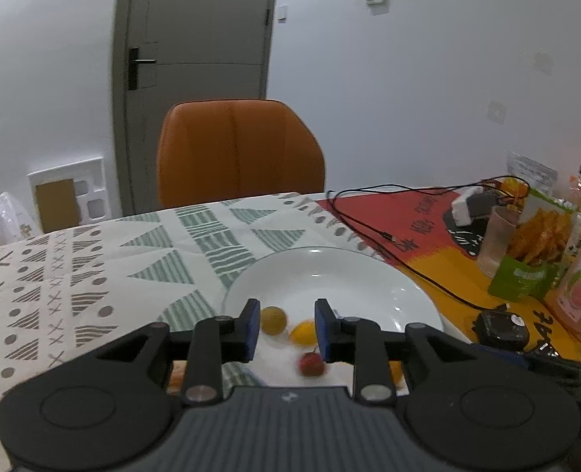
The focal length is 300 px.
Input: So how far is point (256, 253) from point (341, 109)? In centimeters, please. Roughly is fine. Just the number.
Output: 96
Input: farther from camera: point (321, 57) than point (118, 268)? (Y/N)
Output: Y
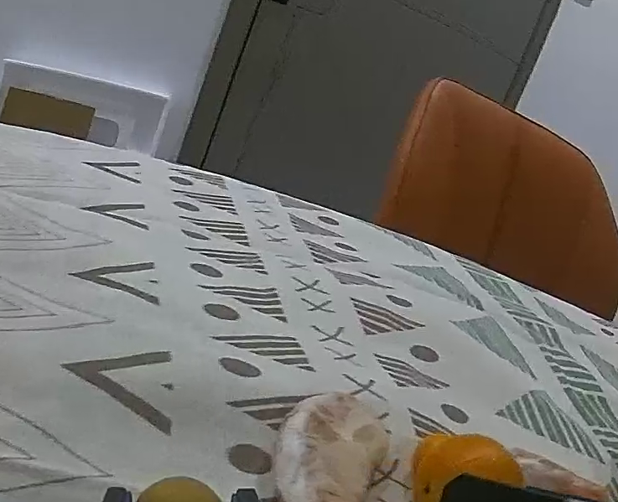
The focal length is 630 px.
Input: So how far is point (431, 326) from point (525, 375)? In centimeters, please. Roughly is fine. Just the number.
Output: 8
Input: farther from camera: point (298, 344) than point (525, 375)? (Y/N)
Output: N
